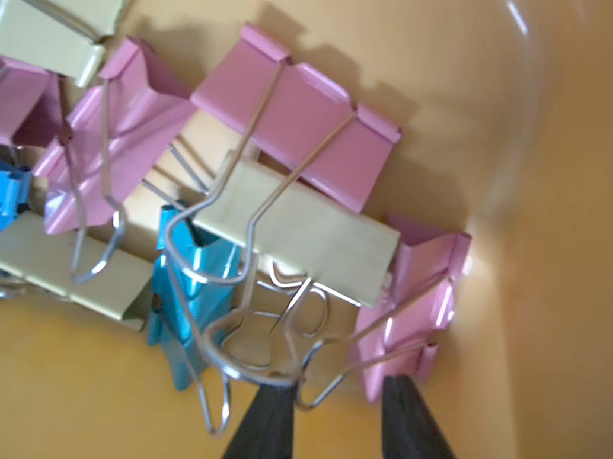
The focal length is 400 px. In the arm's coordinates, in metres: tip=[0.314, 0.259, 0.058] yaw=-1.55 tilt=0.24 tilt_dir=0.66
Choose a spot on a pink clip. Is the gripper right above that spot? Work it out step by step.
Pink clip: pixel (412, 292)
Going straight down, the gripper lands at: (348, 297)
Gap right in the picture ≈ 0.019 m
Gap up in the picture ≈ 0.012 m
Picture right, in the arm's axes = (cos(yaw), sin(yaw)) = (cos(-1.55), sin(-1.55)) = (0.021, -1.000)
Picture up, in the arm's axes = (-sin(yaw), cos(yaw)) = (1.000, 0.021)
Move = gap right × picture right + gap up × picture up = 0.019 × (0.021, -1.000) + 0.012 × (1.000, 0.021) = (0.012, -0.019) m
Target = tip + move = (0.314, 0.259) + (0.012, -0.019) = (0.326, 0.240) m
Length of the move = √(0.012² + (-0.019)²) = 0.022 m
Lined up (within 0.02 m)? 0.022 ≥ 0.02, so no
